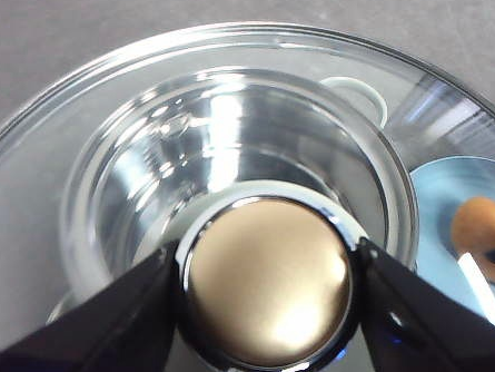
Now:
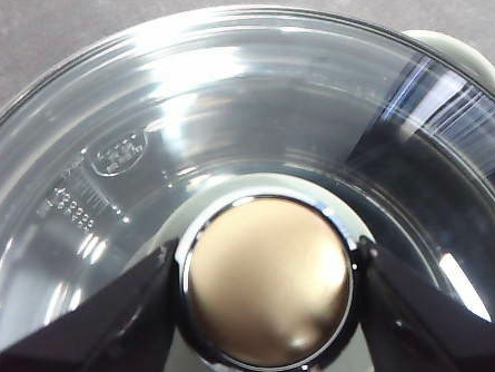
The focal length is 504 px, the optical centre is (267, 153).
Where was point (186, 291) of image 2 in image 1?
moved
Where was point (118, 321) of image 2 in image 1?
on the gripper
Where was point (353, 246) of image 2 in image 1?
moved
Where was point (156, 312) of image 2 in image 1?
on the gripper
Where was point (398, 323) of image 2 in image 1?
on the gripper
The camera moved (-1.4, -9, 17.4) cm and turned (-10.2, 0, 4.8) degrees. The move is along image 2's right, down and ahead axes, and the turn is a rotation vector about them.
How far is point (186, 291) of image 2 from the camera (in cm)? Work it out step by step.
Match in image 1: it moved, so can't triangulate
Estimated depth ≈ 11.0 cm
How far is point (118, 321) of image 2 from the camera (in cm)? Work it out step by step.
Match in image 1: it moves with the camera, so can't triangulate
Estimated depth ≈ 8.8 cm
